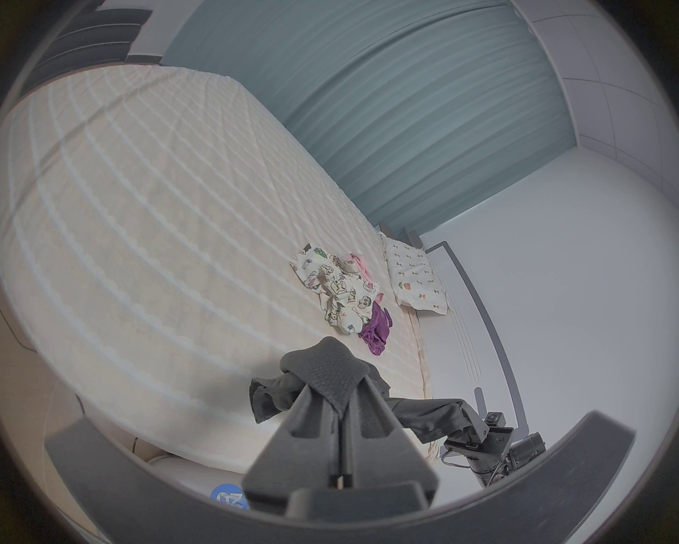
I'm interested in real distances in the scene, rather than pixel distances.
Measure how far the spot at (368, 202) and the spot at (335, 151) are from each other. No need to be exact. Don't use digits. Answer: twenty-one inches
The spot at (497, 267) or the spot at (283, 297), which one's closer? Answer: the spot at (283, 297)
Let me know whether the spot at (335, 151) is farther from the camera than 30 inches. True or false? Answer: true
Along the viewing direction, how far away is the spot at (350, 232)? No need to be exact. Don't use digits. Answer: thirty-nine inches
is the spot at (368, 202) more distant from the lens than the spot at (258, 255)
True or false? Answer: true
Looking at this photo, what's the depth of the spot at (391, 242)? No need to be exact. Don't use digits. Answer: fifty-five inches
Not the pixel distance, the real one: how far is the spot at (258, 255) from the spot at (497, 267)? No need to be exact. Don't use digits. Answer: fifty-five inches
